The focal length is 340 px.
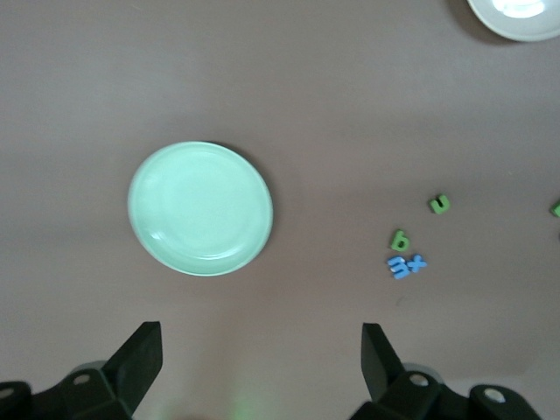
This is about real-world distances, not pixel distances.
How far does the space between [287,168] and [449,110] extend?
0.24 m

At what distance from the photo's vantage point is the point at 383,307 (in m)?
0.57

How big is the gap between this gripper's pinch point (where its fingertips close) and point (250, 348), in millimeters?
459

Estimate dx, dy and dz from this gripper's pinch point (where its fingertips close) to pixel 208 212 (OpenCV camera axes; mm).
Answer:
(-100, -65, 339)

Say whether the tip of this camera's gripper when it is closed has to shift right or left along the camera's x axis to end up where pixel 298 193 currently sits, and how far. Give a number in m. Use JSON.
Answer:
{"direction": "right", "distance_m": 0.034}

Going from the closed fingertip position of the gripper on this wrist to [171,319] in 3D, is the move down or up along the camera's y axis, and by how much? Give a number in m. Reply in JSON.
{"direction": "down", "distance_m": 0.116}

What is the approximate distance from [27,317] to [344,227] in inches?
21.36

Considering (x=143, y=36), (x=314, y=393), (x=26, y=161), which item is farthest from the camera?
(x=314, y=393)

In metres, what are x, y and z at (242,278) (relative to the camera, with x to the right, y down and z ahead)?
(-0.064, 0.104, 0.544)

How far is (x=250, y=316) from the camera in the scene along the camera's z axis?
1.859ft

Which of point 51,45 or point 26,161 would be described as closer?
point 51,45

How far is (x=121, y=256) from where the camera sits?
0.53 metres

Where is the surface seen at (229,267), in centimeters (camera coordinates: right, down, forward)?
(-8.0, 8.1, 51.3)

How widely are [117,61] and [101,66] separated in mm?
23

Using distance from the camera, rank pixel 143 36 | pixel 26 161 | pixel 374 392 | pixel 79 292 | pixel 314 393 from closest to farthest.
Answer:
pixel 374 392
pixel 143 36
pixel 26 161
pixel 79 292
pixel 314 393

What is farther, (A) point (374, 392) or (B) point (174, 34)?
(B) point (174, 34)

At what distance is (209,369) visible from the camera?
0.60 meters

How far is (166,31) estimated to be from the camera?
0.43 m

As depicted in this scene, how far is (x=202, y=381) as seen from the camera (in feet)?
2.00

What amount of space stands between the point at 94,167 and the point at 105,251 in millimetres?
132

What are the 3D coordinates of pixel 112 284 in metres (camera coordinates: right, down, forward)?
(-0.275, 0.115, 0.545)

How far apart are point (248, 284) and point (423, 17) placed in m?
0.45

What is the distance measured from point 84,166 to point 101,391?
468 mm

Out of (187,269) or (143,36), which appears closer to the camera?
(143,36)

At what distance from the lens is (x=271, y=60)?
44.7 centimetres

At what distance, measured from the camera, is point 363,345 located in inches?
5.77

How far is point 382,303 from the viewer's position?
56.4 centimetres
